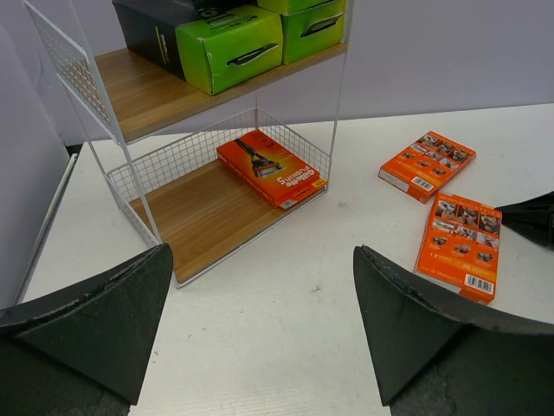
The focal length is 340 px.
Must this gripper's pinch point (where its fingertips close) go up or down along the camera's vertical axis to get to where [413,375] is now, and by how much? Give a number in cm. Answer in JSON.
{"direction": "down", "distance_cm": 2.4}

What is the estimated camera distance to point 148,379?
0.387m

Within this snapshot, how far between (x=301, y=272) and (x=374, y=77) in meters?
0.451

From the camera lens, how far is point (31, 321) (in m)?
0.067

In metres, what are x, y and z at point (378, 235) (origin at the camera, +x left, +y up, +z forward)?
(-0.162, -0.036, 0.532)

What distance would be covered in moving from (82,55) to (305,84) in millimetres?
510

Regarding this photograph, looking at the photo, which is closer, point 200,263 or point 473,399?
point 473,399

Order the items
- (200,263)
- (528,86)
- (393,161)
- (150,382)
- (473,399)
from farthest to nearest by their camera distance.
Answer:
(528,86)
(393,161)
(200,263)
(150,382)
(473,399)

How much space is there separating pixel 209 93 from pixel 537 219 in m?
0.508

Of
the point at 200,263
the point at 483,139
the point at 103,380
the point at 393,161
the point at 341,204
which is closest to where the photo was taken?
the point at 103,380

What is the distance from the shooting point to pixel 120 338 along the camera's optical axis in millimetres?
100

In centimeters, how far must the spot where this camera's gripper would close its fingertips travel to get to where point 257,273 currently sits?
34.3

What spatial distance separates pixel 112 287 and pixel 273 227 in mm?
450

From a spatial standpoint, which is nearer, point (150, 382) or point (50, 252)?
point (150, 382)

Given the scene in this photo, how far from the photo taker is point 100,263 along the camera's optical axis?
19.51 inches

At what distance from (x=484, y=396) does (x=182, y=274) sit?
0.442m

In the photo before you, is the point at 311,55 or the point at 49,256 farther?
the point at 49,256

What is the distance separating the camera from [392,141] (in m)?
0.698

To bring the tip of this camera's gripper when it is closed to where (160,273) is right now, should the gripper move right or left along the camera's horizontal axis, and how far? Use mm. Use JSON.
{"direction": "left", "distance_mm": 40}

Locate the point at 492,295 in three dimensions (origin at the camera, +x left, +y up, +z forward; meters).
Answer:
(-0.279, -0.107, 0.430)

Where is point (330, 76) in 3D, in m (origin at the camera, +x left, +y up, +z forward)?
(-0.111, 0.272, 0.684)

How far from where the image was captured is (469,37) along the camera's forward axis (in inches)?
26.07

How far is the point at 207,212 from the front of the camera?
54.6cm

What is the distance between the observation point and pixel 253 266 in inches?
19.37

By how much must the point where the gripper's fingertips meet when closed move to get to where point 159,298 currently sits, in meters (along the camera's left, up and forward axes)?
(0.040, -0.017, -0.017)

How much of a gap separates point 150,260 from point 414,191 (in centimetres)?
54.2

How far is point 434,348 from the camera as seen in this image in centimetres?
7.4
